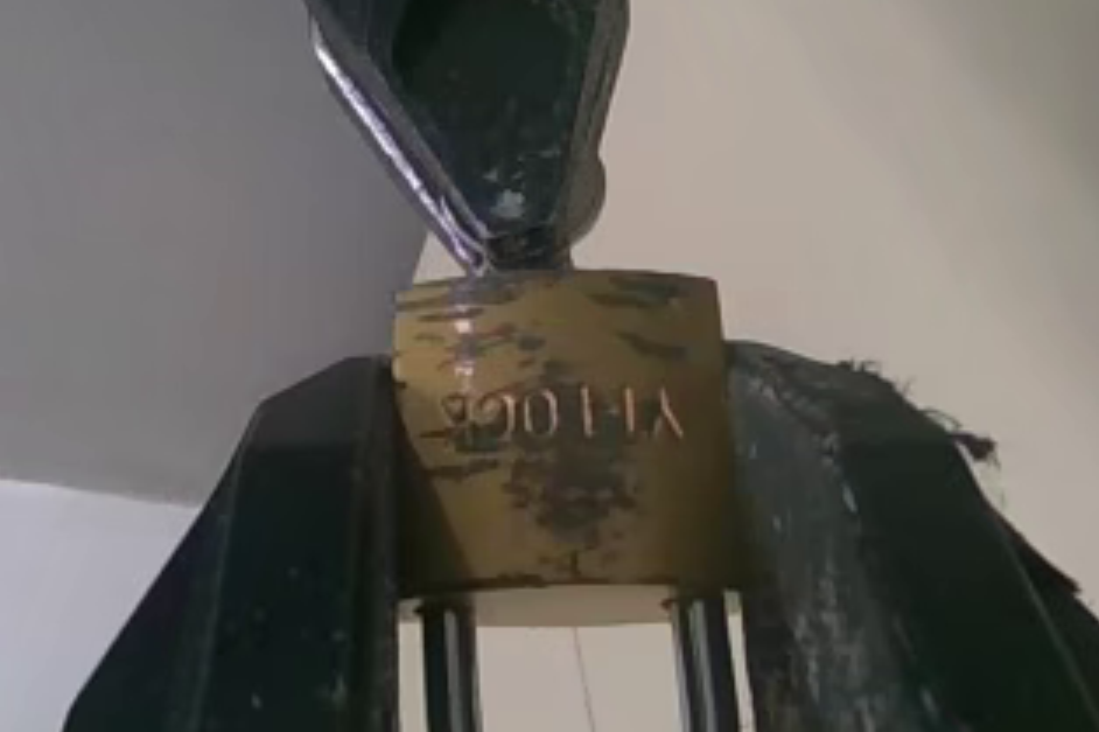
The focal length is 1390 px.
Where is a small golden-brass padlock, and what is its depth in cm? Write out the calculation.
Location: (561, 401)
Edges: (414, 452), (729, 442)
Size in pixels = √((729 - 414)² + (452 - 442)²) = 315 px
Actual size ≈ 2.2 cm
Distance = focal length · actual size / size in pixels = 1390 · 2.2 / 315 = 9.7 cm
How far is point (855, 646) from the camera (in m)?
0.07
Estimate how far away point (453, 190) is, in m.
0.11
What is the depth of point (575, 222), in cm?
10.9
